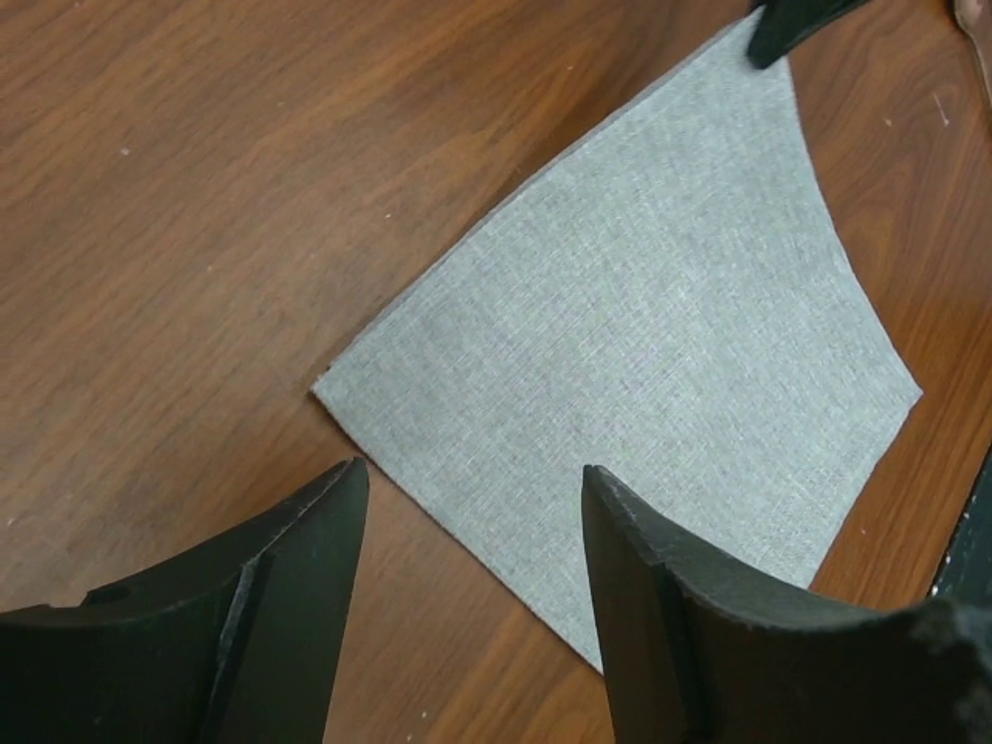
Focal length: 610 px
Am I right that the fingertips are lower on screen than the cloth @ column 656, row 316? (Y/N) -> Y
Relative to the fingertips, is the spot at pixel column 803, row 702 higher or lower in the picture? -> lower
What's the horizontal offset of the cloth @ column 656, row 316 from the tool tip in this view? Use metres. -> 0.082 right
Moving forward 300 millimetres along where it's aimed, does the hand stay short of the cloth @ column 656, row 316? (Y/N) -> N
